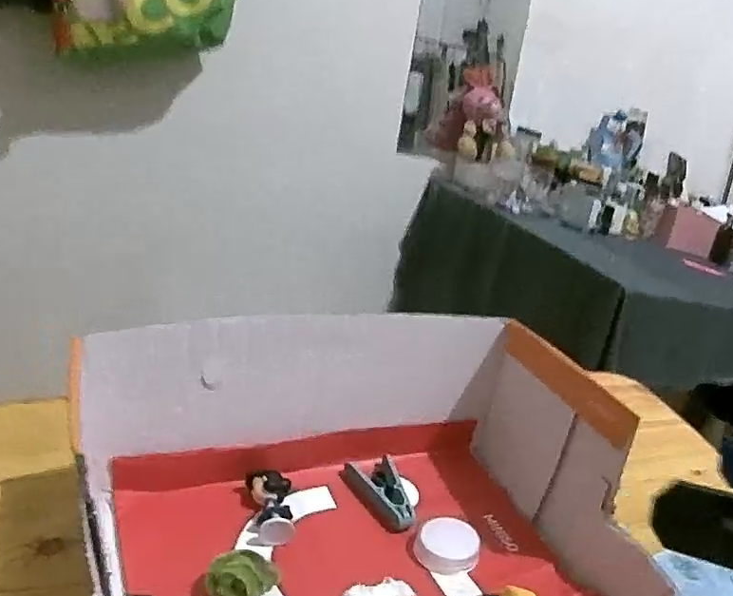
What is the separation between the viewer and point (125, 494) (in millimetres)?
312

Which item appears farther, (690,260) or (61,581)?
(690,260)

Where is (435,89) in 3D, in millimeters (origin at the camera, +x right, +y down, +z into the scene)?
(169, -510, 1347)

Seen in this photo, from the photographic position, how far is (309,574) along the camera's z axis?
0.939ft

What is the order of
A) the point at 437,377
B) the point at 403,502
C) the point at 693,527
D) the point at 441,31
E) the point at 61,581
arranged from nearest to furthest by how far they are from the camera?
the point at 693,527 < the point at 61,581 < the point at 403,502 < the point at 437,377 < the point at 441,31

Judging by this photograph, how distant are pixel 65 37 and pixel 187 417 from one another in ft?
2.876

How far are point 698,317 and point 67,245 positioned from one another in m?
1.260

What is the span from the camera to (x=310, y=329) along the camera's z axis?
1.121ft

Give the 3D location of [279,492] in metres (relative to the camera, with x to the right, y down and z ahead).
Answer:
(-0.051, 0.113, 0.324)

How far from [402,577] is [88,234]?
109.5 cm

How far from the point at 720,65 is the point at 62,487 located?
2105 mm

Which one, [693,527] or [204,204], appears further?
[204,204]

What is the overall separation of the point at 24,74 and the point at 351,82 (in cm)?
68.8

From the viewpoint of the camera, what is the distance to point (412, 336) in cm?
36.9

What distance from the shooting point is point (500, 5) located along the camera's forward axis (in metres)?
1.310

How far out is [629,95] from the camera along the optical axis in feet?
4.990

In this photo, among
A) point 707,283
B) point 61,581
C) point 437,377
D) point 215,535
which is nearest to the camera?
point 61,581

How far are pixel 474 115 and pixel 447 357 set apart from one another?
1.090 m

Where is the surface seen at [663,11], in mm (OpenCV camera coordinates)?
(879, -919, 1447)

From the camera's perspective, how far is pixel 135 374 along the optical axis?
0.982 feet

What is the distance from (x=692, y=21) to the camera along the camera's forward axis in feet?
4.903

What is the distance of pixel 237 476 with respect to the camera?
0.344m
